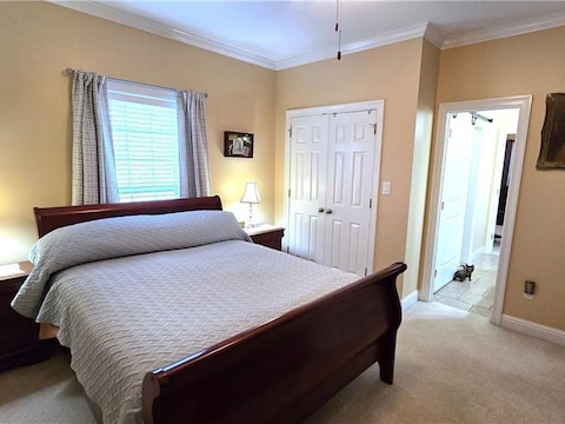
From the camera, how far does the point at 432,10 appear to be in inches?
91.4

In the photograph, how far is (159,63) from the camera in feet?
9.73

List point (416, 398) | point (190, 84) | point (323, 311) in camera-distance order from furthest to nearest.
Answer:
point (190, 84) > point (416, 398) > point (323, 311)

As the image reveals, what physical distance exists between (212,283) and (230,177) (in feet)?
6.31

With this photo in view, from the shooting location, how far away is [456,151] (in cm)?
334

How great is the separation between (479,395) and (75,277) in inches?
101

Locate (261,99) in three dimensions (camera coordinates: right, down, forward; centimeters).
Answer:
(-23, -131, 378)

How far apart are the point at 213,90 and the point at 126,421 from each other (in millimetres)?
2971

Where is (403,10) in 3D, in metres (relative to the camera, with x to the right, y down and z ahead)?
(0.91, -1.51, 2.35)

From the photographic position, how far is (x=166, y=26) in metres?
2.90

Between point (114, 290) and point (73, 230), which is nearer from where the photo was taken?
point (114, 290)

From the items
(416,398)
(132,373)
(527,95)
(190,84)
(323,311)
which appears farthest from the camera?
(190,84)

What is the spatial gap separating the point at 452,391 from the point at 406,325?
0.83 meters

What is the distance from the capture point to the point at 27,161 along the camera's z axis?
246 cm

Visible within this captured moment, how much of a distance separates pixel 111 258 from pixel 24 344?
31.3 inches

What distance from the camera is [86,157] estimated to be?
8.56 feet

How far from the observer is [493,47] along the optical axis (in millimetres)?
2602

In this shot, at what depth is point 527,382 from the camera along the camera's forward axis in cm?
206

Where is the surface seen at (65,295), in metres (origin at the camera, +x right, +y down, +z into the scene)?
(-1.18, 0.46, 1.85)

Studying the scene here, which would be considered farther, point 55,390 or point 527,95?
point 527,95

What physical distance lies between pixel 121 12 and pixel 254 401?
2946mm

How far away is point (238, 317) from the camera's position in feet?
4.88

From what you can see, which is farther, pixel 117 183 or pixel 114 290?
pixel 117 183
